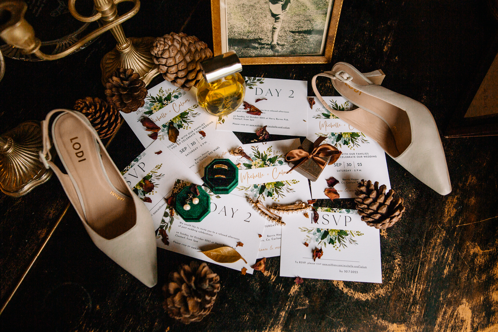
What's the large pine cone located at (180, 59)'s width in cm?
About 6.8 centimetres, judging by the image.
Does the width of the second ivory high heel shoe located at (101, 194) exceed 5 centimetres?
Yes.
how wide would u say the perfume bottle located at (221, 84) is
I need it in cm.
6.3 centimetres
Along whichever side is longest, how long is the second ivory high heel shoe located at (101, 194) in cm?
I make the second ivory high heel shoe located at (101, 194) about 25.9 centimetres.
